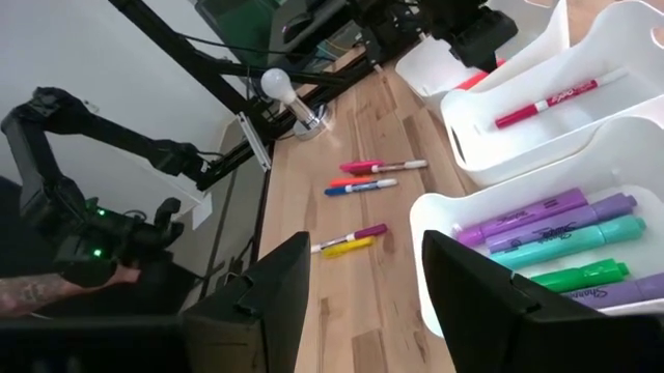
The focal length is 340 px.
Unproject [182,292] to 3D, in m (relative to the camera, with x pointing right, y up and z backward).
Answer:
(-1.023, -0.699, -2.192)

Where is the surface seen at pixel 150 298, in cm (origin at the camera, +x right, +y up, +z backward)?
(-114.2, -68.8, -203.5)

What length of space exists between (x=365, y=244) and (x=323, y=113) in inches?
14.66

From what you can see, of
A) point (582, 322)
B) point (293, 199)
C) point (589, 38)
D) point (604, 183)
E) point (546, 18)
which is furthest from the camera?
point (293, 199)

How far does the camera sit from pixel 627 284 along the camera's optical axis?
9.53 inches

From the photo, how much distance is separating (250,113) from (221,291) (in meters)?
0.75

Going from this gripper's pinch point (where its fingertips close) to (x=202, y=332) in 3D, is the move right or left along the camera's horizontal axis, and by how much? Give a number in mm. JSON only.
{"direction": "left", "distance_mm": 27}

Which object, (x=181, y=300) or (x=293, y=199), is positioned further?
(x=181, y=300)

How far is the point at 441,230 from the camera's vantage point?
348mm

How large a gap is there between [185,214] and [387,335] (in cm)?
309.7

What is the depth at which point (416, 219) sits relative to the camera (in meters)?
0.32

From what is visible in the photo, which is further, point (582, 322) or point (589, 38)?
point (589, 38)

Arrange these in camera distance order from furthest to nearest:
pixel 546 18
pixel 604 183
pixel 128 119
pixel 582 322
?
pixel 128 119 → pixel 546 18 → pixel 604 183 → pixel 582 322

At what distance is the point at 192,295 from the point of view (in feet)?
7.15

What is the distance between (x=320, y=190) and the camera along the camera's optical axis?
58.6cm

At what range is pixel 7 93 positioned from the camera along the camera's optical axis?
227.1 centimetres

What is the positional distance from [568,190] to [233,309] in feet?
1.09

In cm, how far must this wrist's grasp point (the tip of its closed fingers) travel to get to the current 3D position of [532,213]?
26.4

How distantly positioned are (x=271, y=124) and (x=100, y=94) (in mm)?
2414

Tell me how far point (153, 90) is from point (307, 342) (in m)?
2.82

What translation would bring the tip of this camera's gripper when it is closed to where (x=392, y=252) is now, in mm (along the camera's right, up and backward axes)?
(56, -63, -303)

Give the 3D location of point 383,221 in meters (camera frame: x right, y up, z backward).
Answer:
(0.060, -0.047, -0.452)

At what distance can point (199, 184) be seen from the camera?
0.91m

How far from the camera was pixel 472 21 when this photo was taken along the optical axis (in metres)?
0.34

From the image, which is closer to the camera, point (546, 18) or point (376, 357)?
point (376, 357)

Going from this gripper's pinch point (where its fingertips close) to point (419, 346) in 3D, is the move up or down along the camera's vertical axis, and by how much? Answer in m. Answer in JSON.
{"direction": "down", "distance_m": 0.138}

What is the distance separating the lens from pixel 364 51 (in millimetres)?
797
